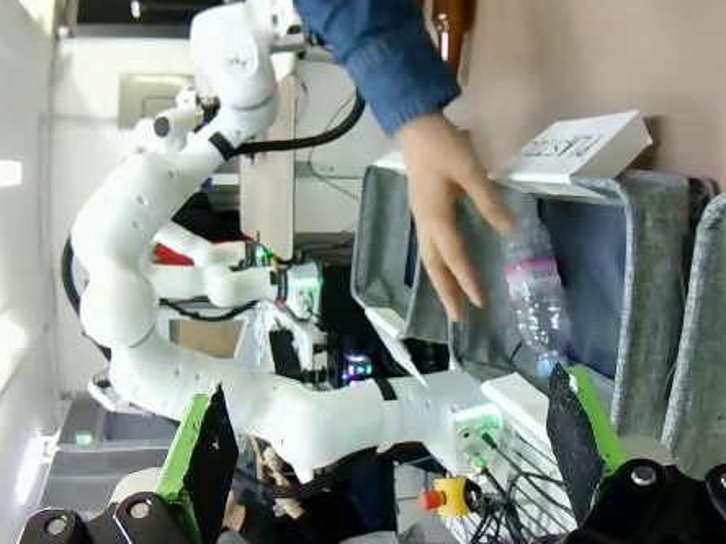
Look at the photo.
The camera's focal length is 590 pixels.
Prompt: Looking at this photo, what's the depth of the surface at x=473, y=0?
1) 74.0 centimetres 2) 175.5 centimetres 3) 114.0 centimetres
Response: 1) 74.0 centimetres

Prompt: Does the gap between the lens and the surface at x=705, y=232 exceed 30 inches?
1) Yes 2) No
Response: 2) No

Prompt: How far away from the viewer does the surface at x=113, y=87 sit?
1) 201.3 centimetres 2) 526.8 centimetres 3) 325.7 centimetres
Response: 2) 526.8 centimetres

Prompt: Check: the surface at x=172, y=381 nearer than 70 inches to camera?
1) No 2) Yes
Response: 2) Yes

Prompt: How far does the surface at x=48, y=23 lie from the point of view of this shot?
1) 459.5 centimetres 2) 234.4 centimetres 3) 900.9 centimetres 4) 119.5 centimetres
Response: 1) 459.5 centimetres

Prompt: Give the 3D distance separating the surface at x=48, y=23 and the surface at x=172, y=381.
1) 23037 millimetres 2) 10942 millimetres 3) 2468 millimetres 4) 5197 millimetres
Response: 4) 5197 millimetres

